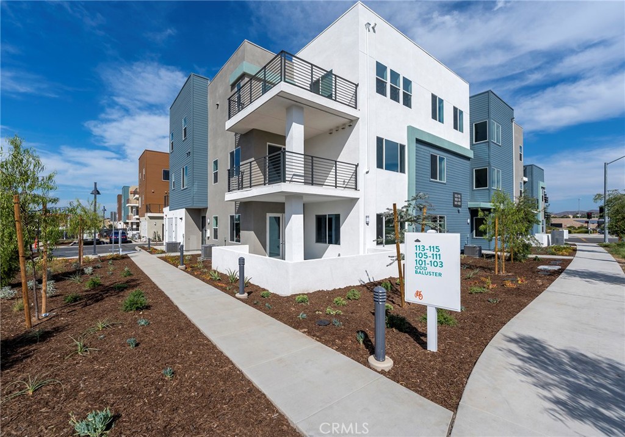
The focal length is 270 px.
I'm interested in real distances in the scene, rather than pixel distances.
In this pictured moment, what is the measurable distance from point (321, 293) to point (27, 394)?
6887mm

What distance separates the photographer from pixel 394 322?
21.0 feet

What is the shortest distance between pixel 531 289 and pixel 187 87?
25.3 metres

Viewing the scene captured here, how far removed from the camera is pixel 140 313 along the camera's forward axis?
281 inches

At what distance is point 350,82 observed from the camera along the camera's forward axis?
12.5m

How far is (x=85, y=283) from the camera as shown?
35.2 ft

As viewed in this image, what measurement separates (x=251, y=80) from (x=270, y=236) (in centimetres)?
752

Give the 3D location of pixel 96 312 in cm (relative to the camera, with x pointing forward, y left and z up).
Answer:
(711, 559, -244)

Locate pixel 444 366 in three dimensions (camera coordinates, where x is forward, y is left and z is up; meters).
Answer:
(4.55, -2.18, -2.45)

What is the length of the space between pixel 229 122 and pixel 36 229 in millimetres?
8589

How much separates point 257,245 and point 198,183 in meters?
9.92

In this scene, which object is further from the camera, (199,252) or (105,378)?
(199,252)

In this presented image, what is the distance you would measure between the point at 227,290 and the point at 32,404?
243 inches

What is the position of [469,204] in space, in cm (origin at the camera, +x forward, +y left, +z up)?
(2120, -1210, 106)

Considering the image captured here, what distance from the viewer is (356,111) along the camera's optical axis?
1219 centimetres

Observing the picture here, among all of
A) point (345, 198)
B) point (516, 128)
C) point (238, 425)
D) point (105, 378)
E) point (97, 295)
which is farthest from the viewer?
point (516, 128)

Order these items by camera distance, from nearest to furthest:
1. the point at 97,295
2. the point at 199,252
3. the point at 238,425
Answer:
the point at 238,425
the point at 97,295
the point at 199,252

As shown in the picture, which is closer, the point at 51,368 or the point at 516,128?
the point at 51,368

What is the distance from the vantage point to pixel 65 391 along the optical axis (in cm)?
379

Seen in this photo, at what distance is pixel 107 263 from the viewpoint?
633 inches

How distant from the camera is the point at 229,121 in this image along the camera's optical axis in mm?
13141

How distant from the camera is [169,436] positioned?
3029mm
